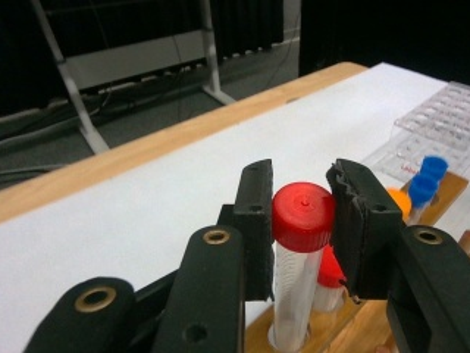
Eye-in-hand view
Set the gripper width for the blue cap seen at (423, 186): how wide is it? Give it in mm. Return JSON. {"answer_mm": 17}
